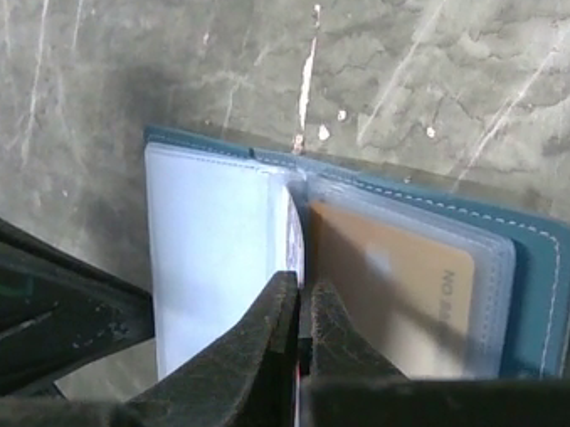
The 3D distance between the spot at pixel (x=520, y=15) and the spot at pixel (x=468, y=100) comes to 2.1 centimetres.
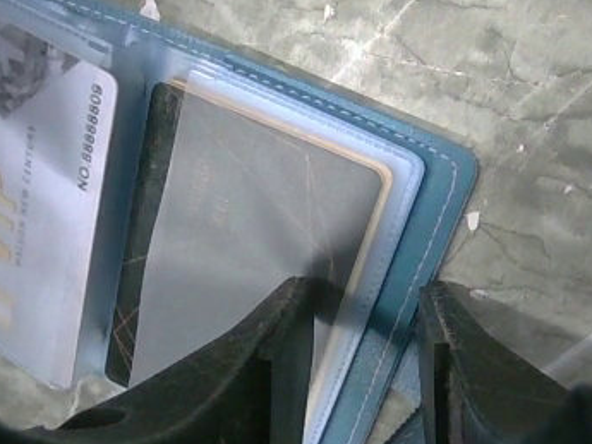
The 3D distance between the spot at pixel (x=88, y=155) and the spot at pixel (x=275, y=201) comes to 4.2 centimetres.
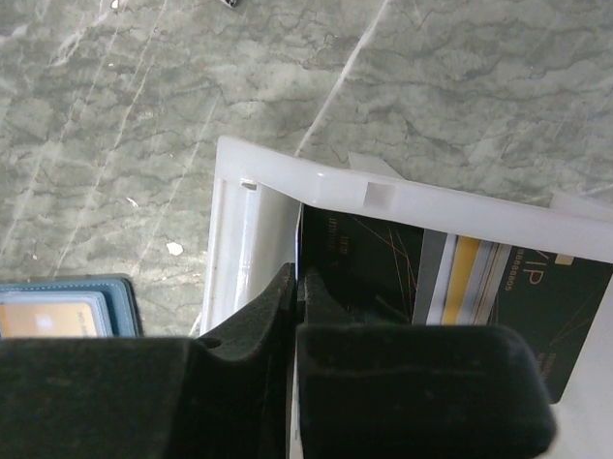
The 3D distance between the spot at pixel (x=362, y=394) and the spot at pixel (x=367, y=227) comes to 12.7 centimetres.
